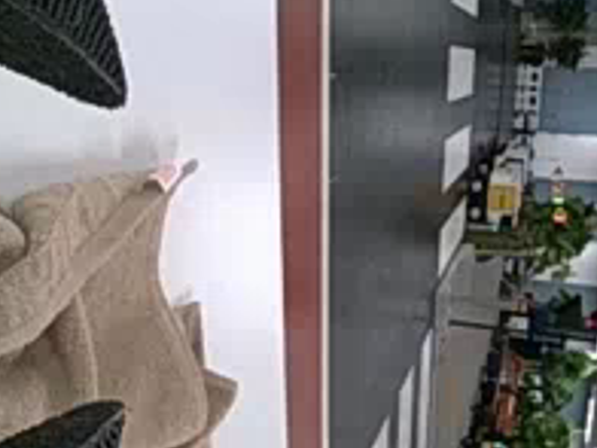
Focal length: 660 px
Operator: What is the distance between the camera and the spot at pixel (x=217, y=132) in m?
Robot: 0.56 meters
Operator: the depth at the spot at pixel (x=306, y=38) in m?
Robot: 2.99 meters
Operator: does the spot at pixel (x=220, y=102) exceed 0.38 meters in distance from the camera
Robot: yes
